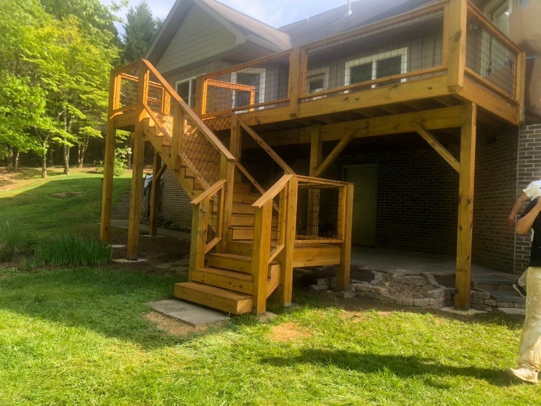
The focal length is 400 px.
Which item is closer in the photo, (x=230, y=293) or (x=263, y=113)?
(x=230, y=293)

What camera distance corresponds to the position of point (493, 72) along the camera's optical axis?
7.37 m

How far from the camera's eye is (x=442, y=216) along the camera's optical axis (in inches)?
348

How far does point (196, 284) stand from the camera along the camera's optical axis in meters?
5.03

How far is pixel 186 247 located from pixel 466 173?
20.1ft

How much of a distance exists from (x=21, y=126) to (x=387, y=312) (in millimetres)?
18309

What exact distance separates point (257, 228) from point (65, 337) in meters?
2.13

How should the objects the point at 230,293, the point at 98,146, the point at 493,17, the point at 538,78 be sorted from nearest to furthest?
the point at 230,293
the point at 538,78
the point at 493,17
the point at 98,146

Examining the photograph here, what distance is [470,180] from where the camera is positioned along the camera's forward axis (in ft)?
17.4

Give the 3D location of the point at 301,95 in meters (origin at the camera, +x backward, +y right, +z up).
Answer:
(-6.67, 0.52, 1.79)

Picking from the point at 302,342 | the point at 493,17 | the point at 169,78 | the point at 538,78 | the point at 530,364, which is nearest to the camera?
the point at 530,364

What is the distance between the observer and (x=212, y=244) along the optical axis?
5480mm

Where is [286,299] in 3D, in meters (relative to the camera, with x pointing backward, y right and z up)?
(-4.88, 0.20, -1.18)

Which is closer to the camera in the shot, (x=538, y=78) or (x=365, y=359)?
(x=365, y=359)

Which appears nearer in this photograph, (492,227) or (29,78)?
(492,227)

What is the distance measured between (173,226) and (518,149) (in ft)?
32.8

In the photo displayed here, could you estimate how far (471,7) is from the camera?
199 inches

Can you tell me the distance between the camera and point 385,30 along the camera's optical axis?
8.03 metres

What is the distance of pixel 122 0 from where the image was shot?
26.0 metres

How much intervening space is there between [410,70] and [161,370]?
840cm

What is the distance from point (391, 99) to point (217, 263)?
3301 mm

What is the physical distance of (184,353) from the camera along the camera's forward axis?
3.29m

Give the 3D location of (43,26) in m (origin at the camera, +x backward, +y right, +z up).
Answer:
(-18.62, -10.57, 8.22)
